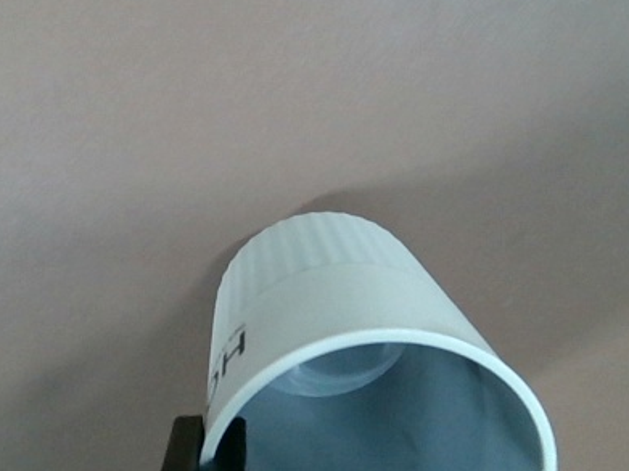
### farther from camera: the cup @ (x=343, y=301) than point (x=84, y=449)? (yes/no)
no

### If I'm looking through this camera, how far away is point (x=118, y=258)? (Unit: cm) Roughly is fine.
24 centimetres

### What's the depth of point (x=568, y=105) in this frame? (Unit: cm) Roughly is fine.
23 centimetres

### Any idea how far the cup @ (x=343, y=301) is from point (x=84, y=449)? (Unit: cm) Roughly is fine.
17 centimetres

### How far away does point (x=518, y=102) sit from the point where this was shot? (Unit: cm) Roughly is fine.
23 centimetres

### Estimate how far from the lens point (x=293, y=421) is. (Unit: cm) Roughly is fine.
22 centimetres

